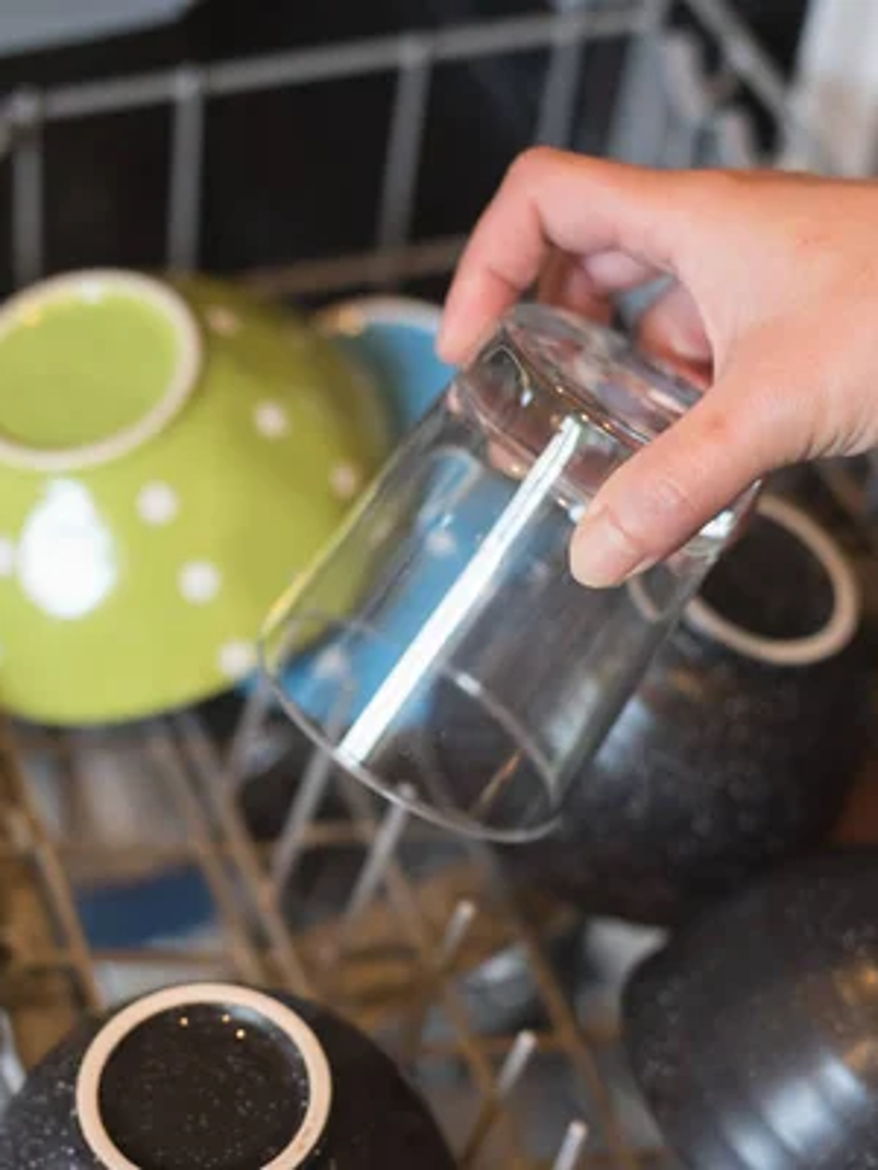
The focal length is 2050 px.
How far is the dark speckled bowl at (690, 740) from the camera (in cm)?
67.6
